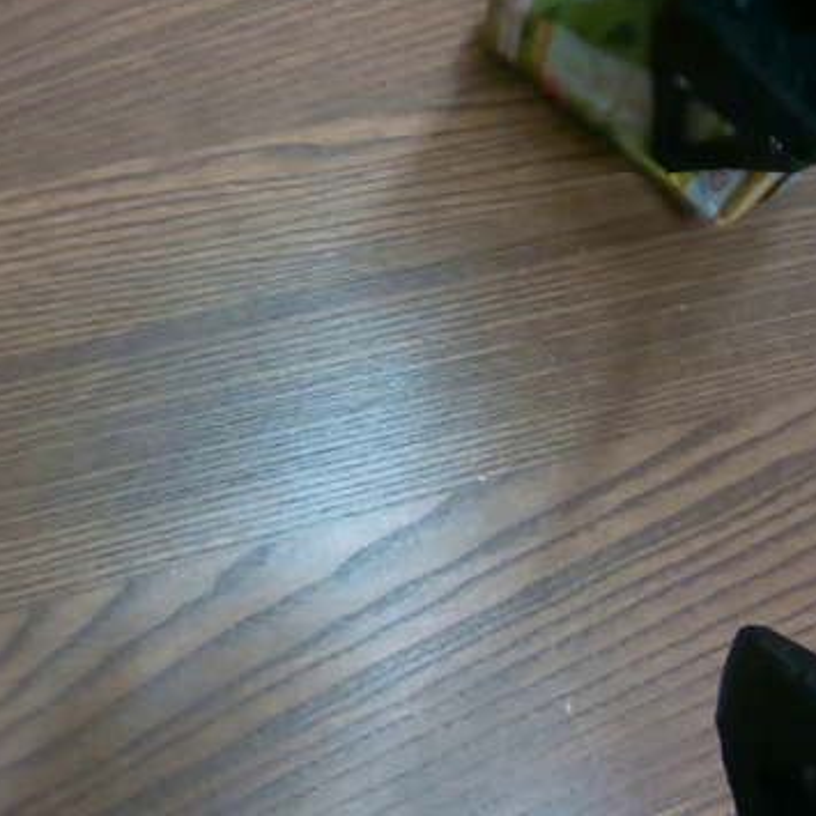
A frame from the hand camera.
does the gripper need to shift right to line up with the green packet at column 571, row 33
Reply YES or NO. YES
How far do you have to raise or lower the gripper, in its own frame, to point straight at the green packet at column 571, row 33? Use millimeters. up 75 mm
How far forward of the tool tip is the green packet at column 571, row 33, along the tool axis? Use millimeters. 249 mm
